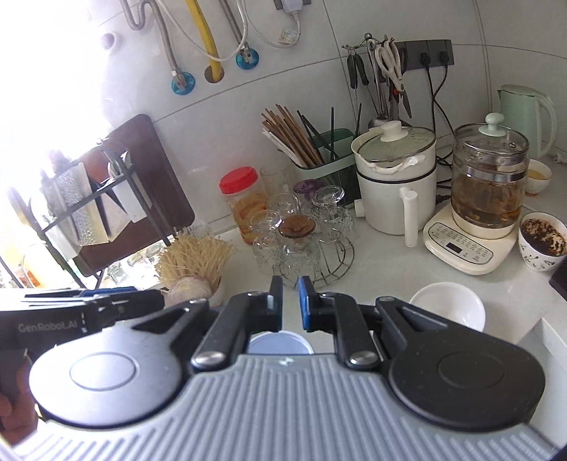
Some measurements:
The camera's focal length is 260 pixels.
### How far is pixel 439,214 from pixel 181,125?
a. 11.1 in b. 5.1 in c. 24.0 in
c

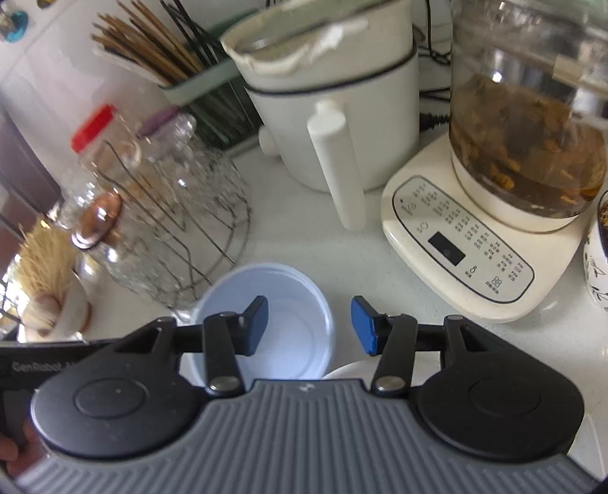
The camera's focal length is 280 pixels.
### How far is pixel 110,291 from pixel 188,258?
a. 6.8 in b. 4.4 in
a

